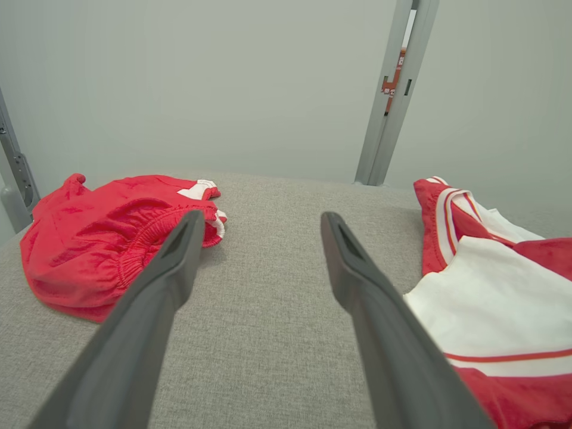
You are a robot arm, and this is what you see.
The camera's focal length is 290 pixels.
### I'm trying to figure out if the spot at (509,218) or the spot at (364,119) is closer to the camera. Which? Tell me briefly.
The nearer one is the spot at (509,218).

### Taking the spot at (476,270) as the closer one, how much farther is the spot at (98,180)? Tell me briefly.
The spot at (98,180) is farther by 51.1 cm.

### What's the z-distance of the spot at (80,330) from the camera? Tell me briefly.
Roughly 20.2 cm.

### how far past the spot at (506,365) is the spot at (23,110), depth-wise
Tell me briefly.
47.1 cm.

